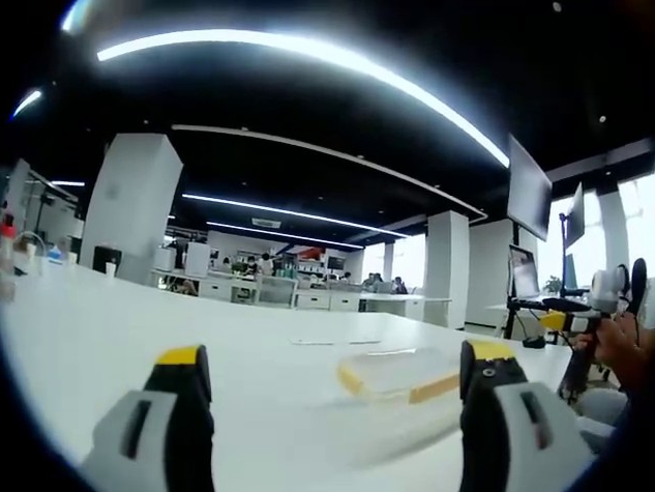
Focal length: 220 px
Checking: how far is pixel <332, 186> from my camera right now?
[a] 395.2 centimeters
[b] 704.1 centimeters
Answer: [a]
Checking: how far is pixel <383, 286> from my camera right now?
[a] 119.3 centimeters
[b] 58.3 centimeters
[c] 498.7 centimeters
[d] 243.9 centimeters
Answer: [c]
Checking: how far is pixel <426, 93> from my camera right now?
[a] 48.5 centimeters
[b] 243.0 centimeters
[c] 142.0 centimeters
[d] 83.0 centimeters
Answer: [c]
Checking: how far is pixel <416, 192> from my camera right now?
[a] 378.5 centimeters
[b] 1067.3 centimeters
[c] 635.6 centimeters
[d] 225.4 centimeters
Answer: [a]
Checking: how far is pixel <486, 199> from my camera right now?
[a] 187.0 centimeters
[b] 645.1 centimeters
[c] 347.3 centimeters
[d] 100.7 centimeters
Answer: [c]
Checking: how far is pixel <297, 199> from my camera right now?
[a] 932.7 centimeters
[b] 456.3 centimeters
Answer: [b]
